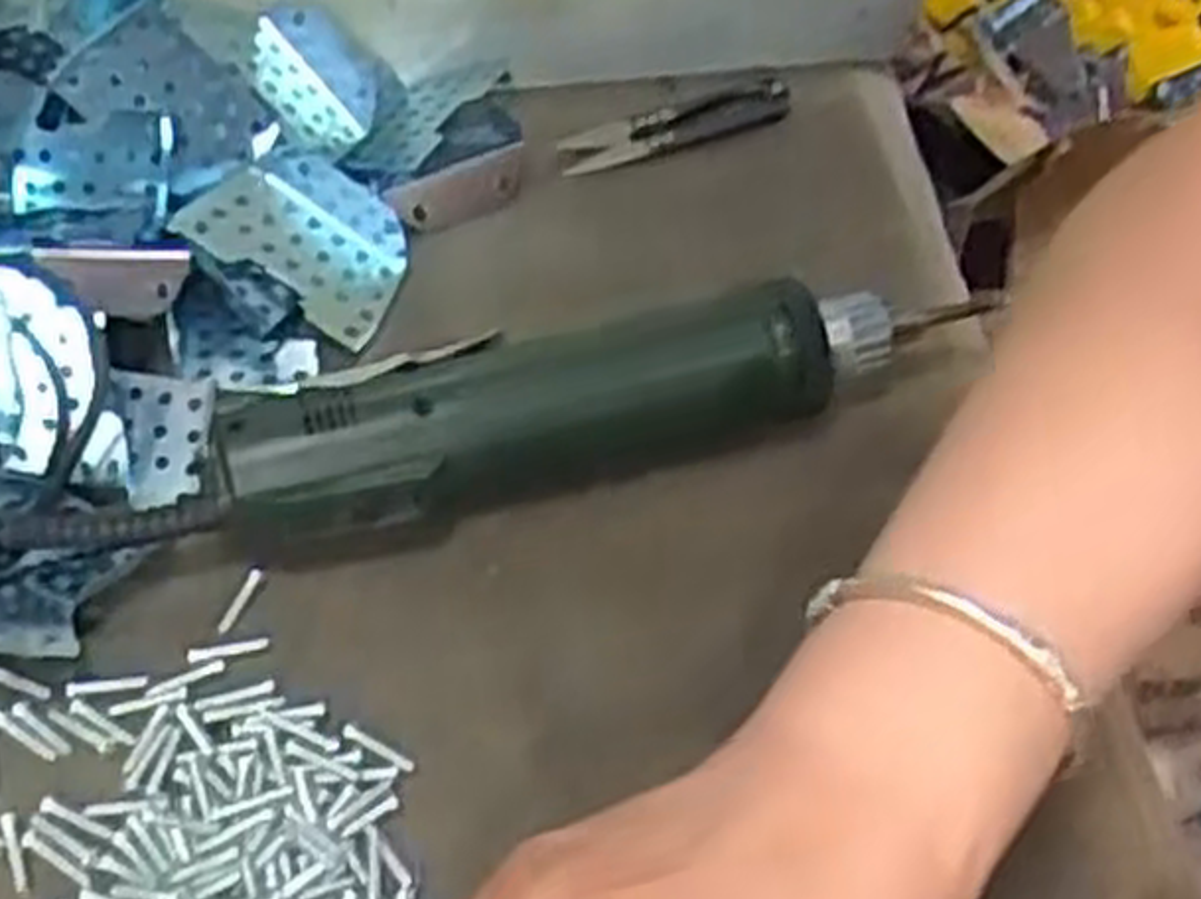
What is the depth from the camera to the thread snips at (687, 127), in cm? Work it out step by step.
Edges: (559, 163), (790, 92)
True span across the view: about 9.2 cm
Apparent span = sqrt((790 - 559)^2 + (163 - 92)^2) = 242 px
Focal length: about 1550 px
Distance from the camera = focal length * true span / apparent span = 1550 * 9.2 / 242 = 58.9 cm
